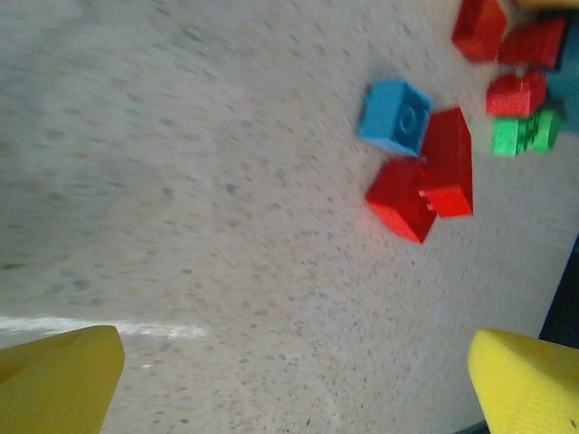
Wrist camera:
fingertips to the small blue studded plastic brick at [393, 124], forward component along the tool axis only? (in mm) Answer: 112 millimeters
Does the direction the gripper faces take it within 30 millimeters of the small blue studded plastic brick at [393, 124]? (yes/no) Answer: no
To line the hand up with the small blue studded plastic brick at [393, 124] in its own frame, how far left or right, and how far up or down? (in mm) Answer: 49 millimeters to the right, 34 millimeters up
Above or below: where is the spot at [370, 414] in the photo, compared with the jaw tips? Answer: below
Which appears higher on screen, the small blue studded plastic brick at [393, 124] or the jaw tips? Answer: the small blue studded plastic brick at [393, 124]
